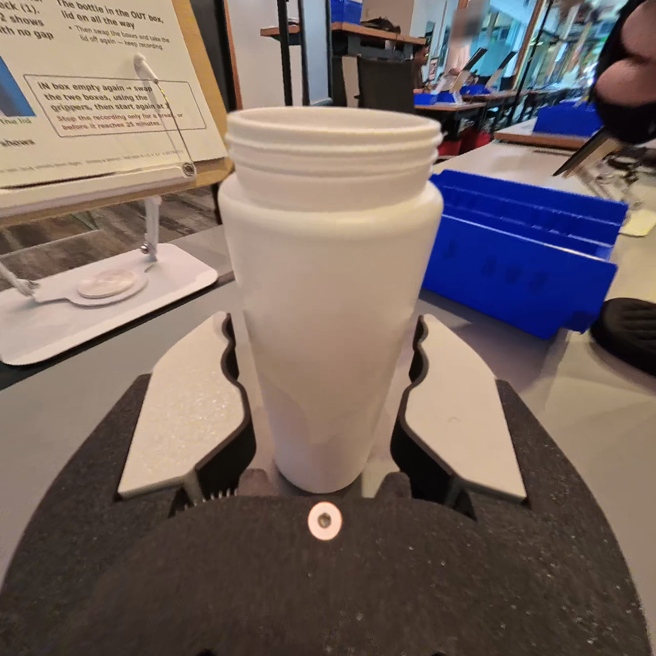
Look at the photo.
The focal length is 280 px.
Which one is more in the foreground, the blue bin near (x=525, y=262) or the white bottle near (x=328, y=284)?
The white bottle

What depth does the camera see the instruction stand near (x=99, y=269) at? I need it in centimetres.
Approx. 38.0 centimetres

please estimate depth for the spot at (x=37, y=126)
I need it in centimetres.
Approx. 20.7 centimetres

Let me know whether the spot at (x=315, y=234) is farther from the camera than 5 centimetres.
Yes

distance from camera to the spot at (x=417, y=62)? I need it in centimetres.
Approx. 341.0 centimetres

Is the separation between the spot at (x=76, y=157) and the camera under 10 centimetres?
No

